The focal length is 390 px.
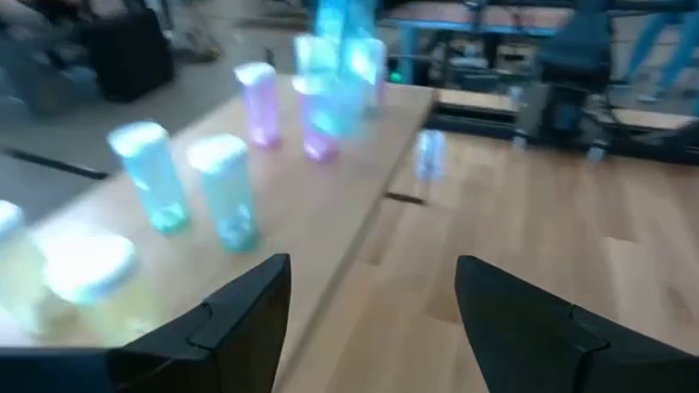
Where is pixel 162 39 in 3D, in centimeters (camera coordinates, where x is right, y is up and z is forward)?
(-149.2, 124.7, 306.9)

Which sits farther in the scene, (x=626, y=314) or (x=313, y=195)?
(x=626, y=314)

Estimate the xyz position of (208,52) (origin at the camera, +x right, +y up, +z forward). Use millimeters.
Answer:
(-1332, 1357, 3657)

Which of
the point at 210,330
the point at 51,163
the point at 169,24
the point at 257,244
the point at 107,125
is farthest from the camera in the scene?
the point at 169,24

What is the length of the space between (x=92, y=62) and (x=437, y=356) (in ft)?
10.794

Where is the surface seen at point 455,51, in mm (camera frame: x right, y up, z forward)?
(703, 960, 2585)

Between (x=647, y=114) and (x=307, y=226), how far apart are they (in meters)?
0.614

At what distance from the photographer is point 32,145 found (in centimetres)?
238.5

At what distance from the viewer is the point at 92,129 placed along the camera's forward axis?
8.365ft

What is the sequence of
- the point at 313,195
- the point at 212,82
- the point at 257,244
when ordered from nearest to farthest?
the point at 257,244, the point at 313,195, the point at 212,82

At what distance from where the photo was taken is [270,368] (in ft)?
0.274

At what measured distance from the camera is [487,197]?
493 millimetres

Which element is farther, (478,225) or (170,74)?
(170,74)

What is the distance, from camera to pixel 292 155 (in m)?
0.308

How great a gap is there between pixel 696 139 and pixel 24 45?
3.606 metres

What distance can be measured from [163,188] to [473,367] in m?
0.269

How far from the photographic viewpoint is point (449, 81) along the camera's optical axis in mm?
2433

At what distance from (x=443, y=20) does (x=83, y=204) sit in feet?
4.899

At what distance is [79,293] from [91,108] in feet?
10.914

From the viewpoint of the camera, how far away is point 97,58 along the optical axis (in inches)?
107.55

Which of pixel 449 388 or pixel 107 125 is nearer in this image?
pixel 449 388

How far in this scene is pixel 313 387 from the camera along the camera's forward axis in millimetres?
300

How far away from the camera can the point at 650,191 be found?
0.493 metres
